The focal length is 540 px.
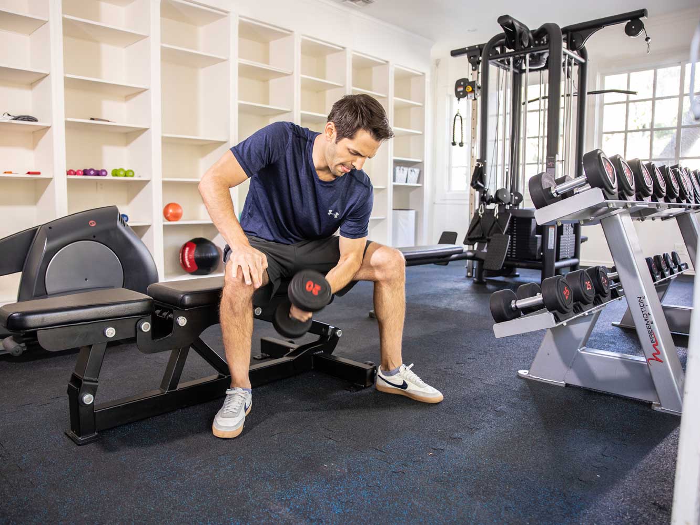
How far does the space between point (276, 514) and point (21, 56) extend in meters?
3.39

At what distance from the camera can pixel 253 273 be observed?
5.13 feet

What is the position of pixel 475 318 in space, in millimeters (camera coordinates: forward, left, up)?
(3251, -744, -333)

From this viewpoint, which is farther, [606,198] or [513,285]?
[513,285]

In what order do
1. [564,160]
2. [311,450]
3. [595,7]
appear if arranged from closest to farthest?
[311,450] → [564,160] → [595,7]

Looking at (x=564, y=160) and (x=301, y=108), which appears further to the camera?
(x=301, y=108)

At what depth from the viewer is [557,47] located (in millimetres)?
3872

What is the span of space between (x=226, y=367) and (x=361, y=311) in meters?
1.64

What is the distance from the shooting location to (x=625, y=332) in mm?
2934

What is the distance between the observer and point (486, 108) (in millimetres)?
4401

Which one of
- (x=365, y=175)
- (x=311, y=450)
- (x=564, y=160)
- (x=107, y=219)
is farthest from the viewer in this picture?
(x=564, y=160)

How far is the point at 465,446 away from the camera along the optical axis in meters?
1.53

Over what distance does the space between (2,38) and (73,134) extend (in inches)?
26.5

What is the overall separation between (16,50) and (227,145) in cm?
145

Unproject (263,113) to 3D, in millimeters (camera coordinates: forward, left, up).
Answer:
(4606, 741, 1267)

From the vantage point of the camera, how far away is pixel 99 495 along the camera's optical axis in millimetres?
1238

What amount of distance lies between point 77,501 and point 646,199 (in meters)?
2.01

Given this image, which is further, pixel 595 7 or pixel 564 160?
pixel 595 7

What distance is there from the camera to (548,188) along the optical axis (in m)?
1.76

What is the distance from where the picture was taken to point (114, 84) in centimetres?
346

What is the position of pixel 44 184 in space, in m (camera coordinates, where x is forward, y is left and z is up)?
(3.34, 1.91, 0.49)

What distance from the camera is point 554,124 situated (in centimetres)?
388

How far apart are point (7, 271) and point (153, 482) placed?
1.55 meters
